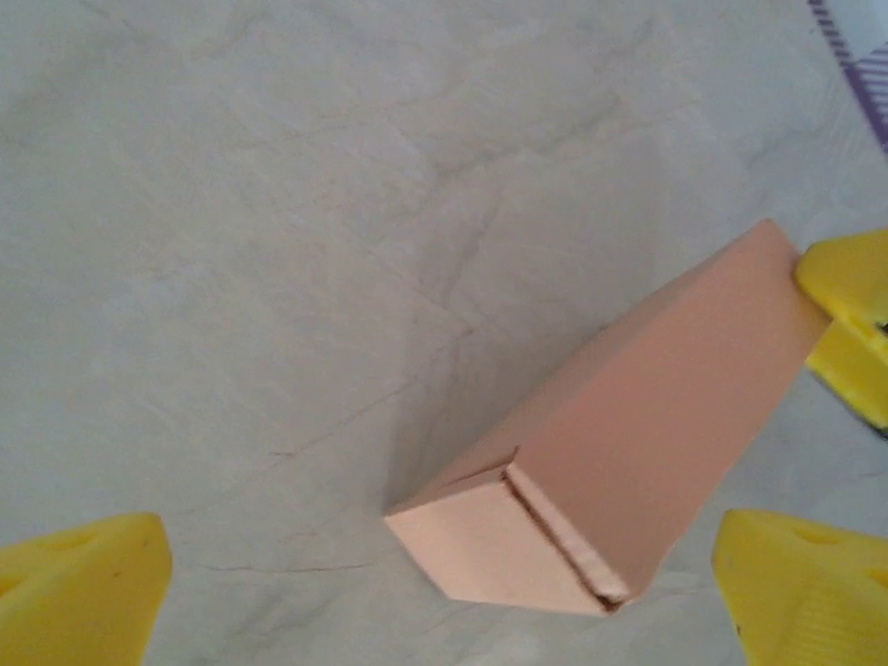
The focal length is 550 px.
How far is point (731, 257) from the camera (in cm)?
17.4
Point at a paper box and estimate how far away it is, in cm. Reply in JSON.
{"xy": [637, 432], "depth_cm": 13.0}
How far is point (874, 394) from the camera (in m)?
0.21
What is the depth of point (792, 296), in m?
0.18
